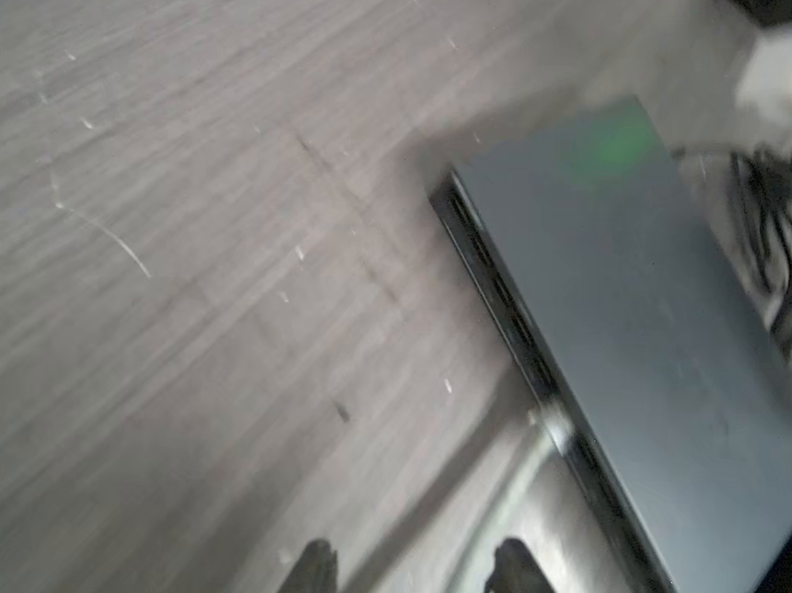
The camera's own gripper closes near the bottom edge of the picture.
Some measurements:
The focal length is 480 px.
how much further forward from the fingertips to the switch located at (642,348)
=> 0.078 meters.
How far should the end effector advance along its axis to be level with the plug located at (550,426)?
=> 0.064 meters.
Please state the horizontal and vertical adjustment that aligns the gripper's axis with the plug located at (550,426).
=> Right 0.049 meters / down 0.021 meters.
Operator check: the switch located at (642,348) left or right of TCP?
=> Right.
